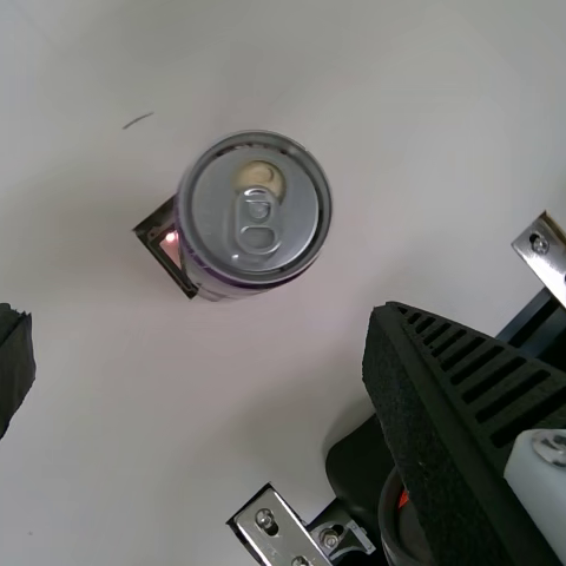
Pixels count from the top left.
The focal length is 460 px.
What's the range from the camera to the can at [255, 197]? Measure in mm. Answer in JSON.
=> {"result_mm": 161}
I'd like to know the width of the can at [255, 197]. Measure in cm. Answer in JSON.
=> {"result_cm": 5.6}
